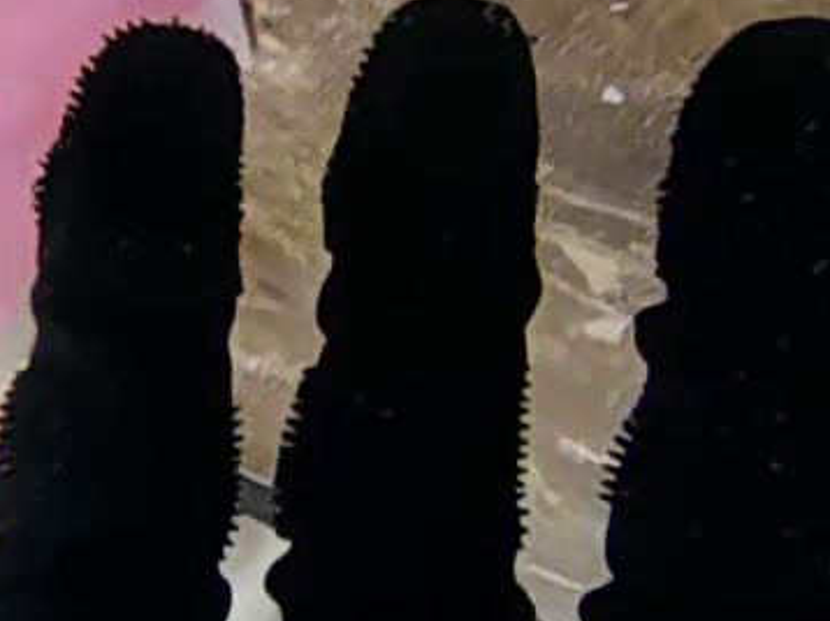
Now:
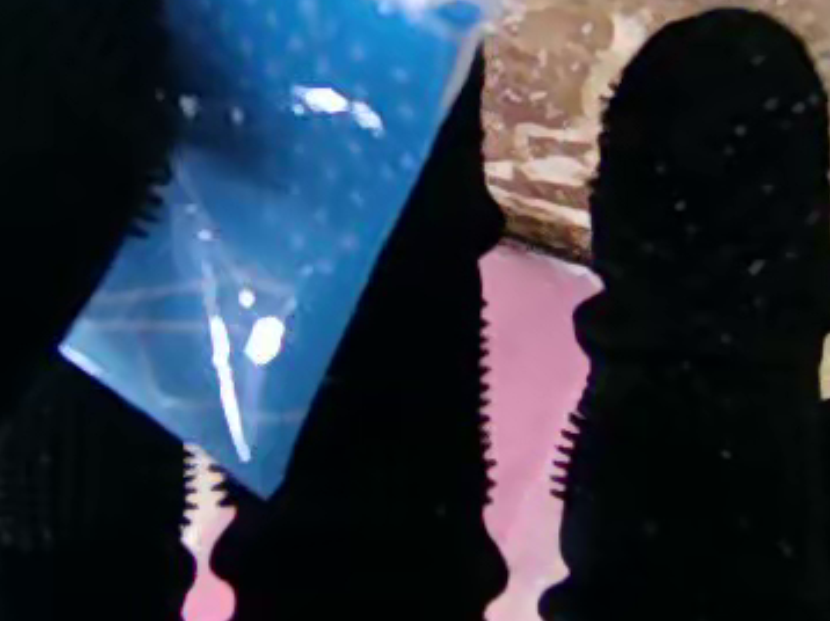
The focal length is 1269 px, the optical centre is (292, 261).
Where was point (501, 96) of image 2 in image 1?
out of view
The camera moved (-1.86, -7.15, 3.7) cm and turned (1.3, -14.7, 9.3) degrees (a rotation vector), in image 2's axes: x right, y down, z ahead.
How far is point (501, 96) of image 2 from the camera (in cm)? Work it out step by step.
In image 1: out of view, so can't triangulate
Depth by eye ≈ 16.9 cm
